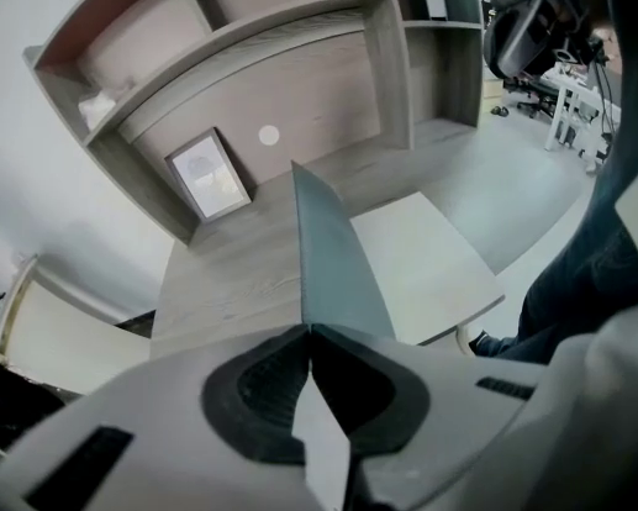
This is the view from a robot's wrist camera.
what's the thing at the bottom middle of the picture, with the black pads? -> it's the gripper, with its jaws holding a thin flat sheet.
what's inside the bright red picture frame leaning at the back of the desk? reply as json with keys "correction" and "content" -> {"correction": "the frame is grey, not bright red", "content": "a mostly white sheet or print"}
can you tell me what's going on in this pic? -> a gripper is holding a thin bluish-grey sheet over a wooden desk with shelves, while someone in jeans is at the right.
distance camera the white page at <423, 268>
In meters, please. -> around 0.238 m
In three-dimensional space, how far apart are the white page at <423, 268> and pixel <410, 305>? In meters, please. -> around 0.056 m
